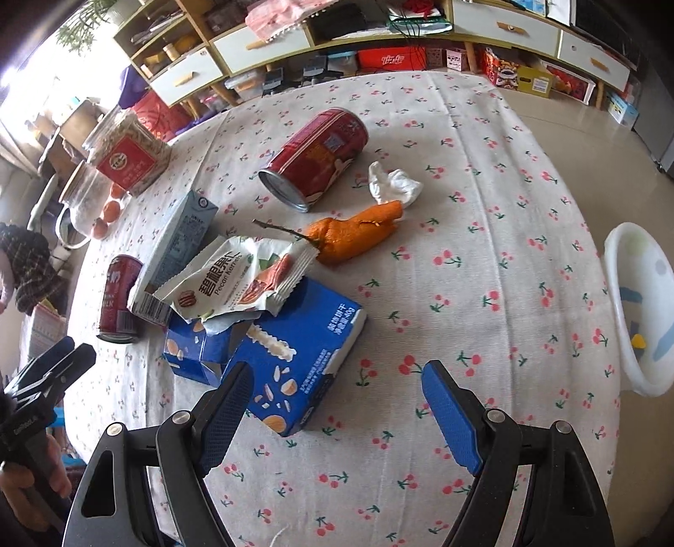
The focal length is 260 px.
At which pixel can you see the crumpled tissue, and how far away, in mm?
[392, 185], 175 mm

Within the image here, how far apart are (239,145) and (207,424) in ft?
1.034

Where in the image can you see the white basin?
[640, 307]

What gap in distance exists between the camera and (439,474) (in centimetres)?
12.2

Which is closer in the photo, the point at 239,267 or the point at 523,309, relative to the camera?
the point at 523,309

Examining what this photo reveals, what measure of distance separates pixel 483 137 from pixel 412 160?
0.086m

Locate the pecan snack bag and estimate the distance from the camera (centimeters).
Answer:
[236,282], 17.0 centimeters

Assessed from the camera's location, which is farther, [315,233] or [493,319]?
[315,233]

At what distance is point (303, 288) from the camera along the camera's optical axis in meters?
0.157

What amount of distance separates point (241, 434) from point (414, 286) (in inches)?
6.35

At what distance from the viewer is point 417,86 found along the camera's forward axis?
0.230 metres

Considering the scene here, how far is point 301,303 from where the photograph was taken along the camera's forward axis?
0.506 feet

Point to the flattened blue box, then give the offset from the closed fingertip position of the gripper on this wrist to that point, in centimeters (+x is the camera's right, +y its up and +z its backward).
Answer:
(303, 354), offset (-2.1, 0.4, -1.5)

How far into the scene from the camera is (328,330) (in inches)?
5.71

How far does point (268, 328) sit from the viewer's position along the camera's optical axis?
0.155m

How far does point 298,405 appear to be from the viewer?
5.33 inches

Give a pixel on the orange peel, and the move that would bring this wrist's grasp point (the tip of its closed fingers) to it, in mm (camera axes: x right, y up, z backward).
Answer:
[354, 232], offset (9, 78, -36)

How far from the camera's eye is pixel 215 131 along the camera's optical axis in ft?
0.964

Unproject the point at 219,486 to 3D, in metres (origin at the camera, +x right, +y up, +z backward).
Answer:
(-0.095, -0.151, -0.149)

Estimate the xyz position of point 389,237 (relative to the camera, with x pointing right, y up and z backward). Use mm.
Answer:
(36, 42, -179)

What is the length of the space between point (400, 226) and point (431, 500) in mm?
189
